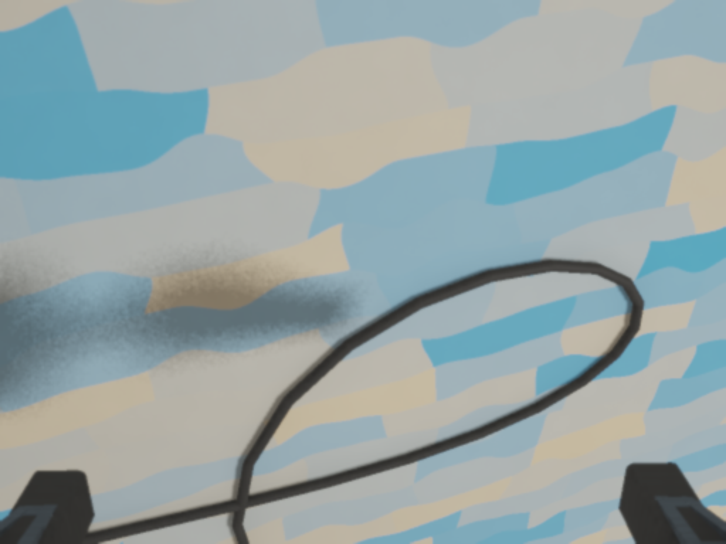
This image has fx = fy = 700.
Input: The surface at (623,139) vs the surface at (105,63): is the first one nearer the camera?
Output: No.
Input: Is the gap between the camera and the surface at (342,458) smaller than 100 mm?
Output: No.
Input: What's the z-distance of the surface at (133,214) from the camera, in mm? Digits only.
Output: 156
Input: How far off is the surface at (349,132) from whoever took this picture, in mm? Digits only.
Output: 160
Input: I'm wondering how far the surface at (349,132) is from the surface at (133,214). [mm] Digits only.
Output: 52
